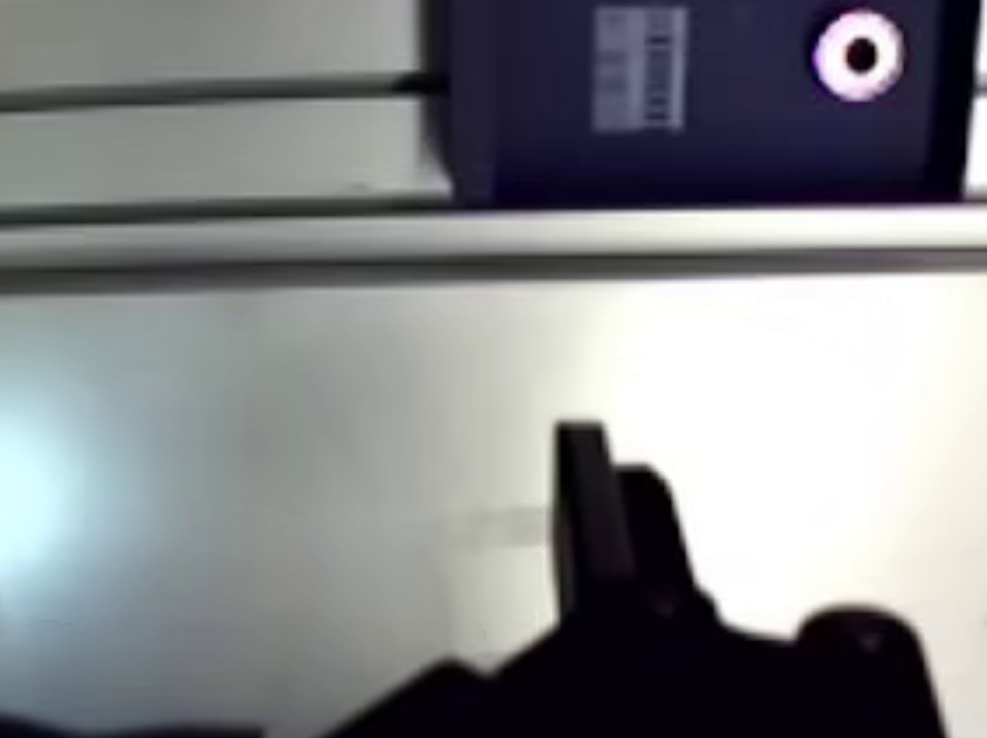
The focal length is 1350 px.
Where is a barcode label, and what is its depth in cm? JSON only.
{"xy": [635, 33], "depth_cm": 51.6}
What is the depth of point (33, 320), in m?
0.55
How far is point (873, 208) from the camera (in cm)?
53.3
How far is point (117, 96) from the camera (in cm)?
52.9
